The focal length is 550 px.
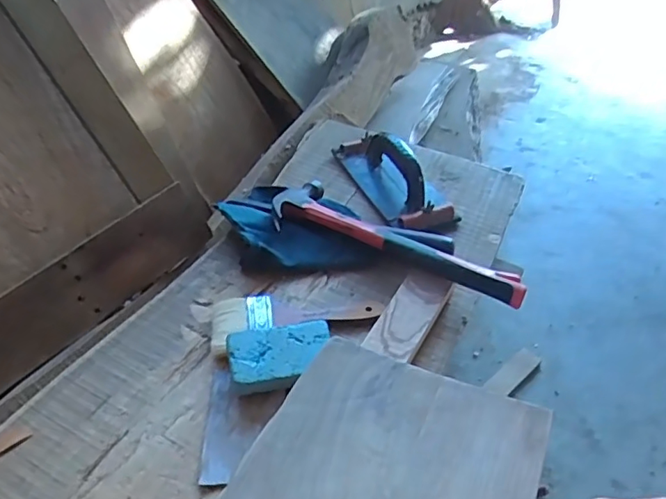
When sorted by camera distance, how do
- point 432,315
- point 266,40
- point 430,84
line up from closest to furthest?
point 432,315 < point 266,40 < point 430,84

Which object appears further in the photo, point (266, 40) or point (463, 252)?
point (266, 40)

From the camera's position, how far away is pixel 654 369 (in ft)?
3.057

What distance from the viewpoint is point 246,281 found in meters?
0.661

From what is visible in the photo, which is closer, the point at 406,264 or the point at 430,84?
the point at 406,264

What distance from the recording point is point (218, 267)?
675 mm

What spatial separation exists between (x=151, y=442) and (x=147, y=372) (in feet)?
0.253

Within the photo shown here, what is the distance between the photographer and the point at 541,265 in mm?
1144

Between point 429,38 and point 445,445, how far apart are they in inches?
81.32

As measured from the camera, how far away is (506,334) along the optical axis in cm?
100.1

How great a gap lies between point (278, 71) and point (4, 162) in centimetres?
52.3

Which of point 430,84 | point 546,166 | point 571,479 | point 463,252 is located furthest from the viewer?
point 546,166

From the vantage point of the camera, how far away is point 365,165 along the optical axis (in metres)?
0.825

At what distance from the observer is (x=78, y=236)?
0.663 metres

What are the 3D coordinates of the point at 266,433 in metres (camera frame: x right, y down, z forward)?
(-0.049, 0.139, 0.420)

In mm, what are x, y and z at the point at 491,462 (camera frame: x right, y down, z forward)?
(114, 153, 390)

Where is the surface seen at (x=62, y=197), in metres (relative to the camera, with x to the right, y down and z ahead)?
(-0.309, -0.059, 0.655)

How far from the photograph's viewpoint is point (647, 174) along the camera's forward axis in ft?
4.551

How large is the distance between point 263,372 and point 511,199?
1.512 ft

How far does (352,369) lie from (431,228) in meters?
0.293

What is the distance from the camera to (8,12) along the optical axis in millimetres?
619

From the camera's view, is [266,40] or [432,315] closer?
[432,315]

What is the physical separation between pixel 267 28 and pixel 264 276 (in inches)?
22.08
